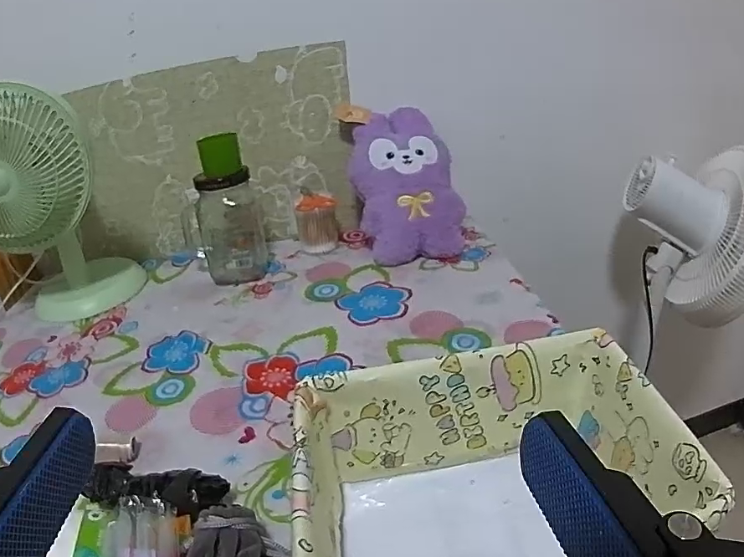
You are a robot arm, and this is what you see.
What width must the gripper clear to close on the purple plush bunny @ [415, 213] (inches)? 4.7 inches or so.
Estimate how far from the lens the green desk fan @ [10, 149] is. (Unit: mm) About 499 millimeters.
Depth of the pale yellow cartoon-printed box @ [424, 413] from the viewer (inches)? I'd estimate 11.5 inches.
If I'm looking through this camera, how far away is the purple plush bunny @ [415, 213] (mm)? Its depth is about 623 millimeters.
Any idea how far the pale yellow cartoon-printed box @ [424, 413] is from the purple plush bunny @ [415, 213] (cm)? I get 36.9 centimeters.
